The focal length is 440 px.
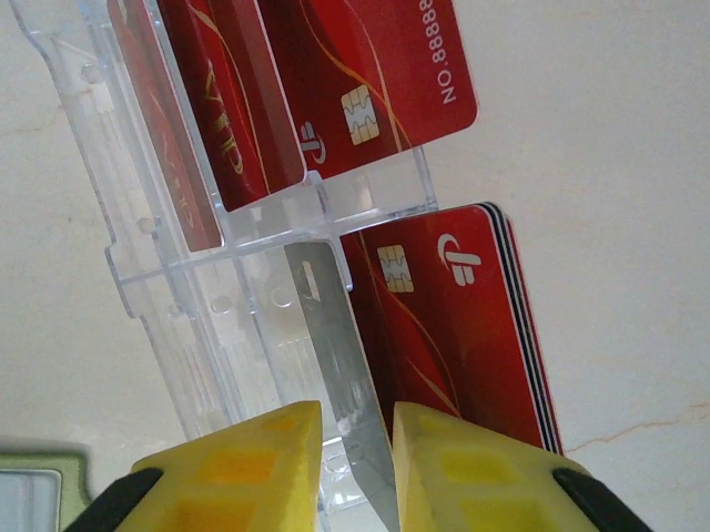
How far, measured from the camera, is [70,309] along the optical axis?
180 millimetres

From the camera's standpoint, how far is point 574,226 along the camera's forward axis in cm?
19.8

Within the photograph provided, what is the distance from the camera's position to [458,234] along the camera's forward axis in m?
0.076

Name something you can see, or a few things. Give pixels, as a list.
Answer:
- thin grey card (333,333)
- clear tray (166,266)

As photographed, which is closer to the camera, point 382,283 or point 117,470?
point 382,283

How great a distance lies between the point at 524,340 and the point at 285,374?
0.449 feet

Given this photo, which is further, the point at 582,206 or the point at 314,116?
the point at 582,206

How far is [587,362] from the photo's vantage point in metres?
0.207

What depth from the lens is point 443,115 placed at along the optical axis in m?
0.072

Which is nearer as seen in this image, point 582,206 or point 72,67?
point 72,67

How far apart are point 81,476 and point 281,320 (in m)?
0.112

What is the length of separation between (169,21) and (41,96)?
95 mm

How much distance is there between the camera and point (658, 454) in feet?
0.714

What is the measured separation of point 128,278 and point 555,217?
18.8 cm

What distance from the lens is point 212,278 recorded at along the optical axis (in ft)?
0.599

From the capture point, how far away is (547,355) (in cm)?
20.5

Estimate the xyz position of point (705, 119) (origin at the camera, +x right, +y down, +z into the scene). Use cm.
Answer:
(16.1, -6.7, 19.8)

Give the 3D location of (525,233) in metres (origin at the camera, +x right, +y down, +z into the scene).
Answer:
(0.078, -0.015, 0.196)
